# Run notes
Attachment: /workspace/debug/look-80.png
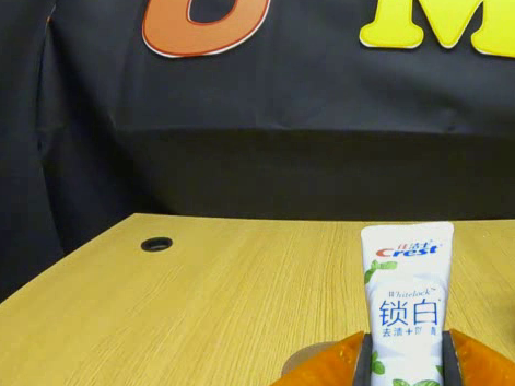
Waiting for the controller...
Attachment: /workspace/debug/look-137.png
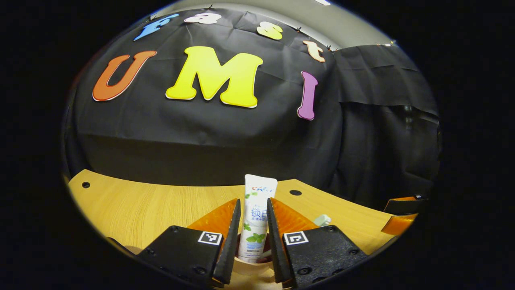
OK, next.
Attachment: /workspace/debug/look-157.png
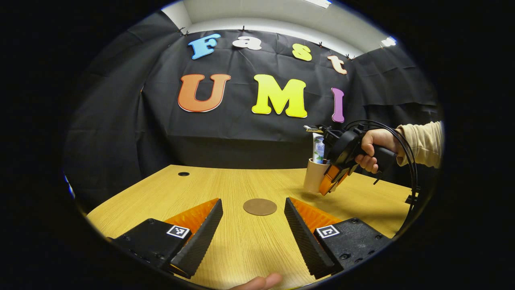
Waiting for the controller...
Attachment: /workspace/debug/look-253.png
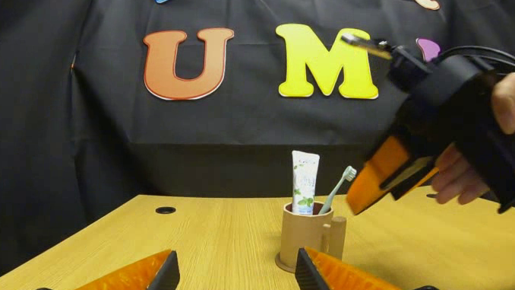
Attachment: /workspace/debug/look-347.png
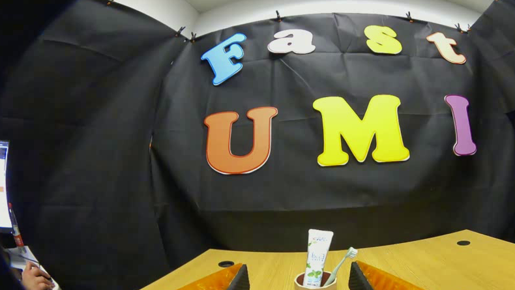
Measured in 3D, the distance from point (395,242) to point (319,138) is 22.0 in.
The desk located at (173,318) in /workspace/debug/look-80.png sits 15.9 in from the camera.
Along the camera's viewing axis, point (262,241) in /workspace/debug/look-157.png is 8.0 in out.
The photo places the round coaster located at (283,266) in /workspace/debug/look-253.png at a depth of 14.2 in.
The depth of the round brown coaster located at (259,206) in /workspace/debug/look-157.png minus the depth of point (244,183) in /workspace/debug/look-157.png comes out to -7.4 in.
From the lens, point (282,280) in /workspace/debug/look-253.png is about 12.9 in away.
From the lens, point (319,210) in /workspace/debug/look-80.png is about 24.6 in away.
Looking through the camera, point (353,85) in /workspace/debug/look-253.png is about 30.8 in away.
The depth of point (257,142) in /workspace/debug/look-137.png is 21.6 in.
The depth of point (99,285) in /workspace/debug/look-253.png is 3.2 in.
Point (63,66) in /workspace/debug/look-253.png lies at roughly 22.4 in from the camera.
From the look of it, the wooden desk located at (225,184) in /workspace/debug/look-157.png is 19.4 in from the camera.
